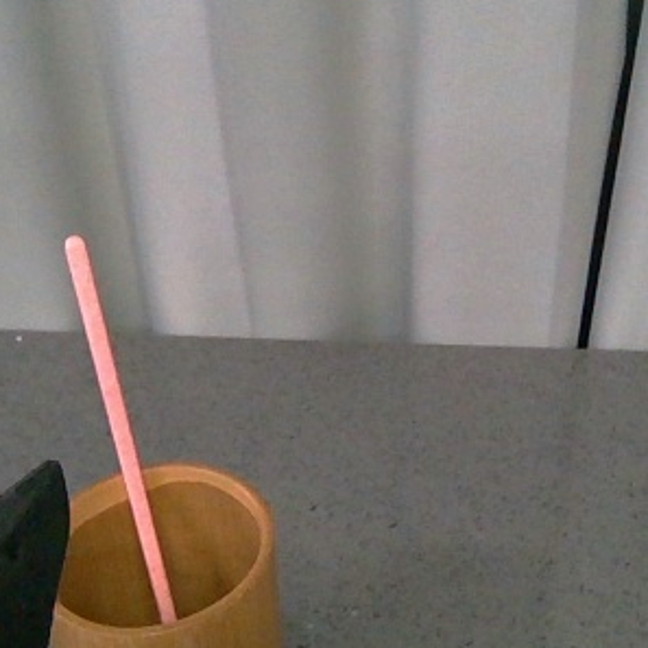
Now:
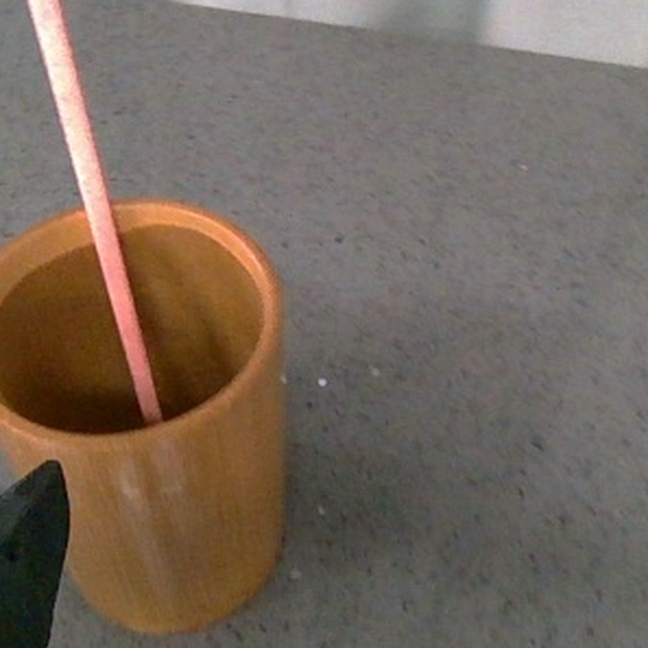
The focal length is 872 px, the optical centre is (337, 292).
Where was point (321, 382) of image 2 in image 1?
[309, 626]
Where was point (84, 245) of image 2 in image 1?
[120, 501]
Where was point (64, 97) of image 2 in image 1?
[108, 391]
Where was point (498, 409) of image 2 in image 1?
[462, 632]
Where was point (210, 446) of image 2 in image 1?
[227, 632]
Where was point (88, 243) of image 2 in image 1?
[124, 499]
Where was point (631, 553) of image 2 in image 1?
out of view
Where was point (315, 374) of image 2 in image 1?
[303, 620]
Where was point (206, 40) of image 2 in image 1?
[189, 362]
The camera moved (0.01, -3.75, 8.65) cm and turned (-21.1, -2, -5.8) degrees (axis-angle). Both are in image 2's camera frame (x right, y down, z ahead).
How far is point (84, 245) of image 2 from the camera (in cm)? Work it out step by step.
Same point in image 1: (120, 501)
Lens distortion: small
Without the rotation = (120, 501) rotated by (21.1, 2, 5.8) degrees = (152, 154)
Disparity in y = 154 − 245 = -91 px
Pixels from centre = 154 − 292 = -138 px
Depth = (focal length × move down − pixels from centre × move ahead) ÷ disparity = (872 × (-3.75) − (-138) × 8.65) ÷ (-91) = (-3270 − (-1193.7)) ÷ (-91) = -2076.3 ÷ (-91) = 22.8 cm
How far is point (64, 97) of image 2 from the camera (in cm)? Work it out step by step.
Same point in image 1: (108, 391)
Lens distortion: small
Without the rotation = (108, 391) rotated by (21.1, 2, 5.8) degrees = (142, 42)
Disparity in x = 142 − 64 = 78 px
Pixels from centre = 142 − 337 = -195 px
Depth = (focal length × move right − pixels from centre × move ahead) ÷ disparity = (872 × 0.01 − (-195) × 8.65) ÷ 78 = (8.72 − (-1686.75)) ÷ 78 = 1695.47 ÷ 78 = 21.7 cm
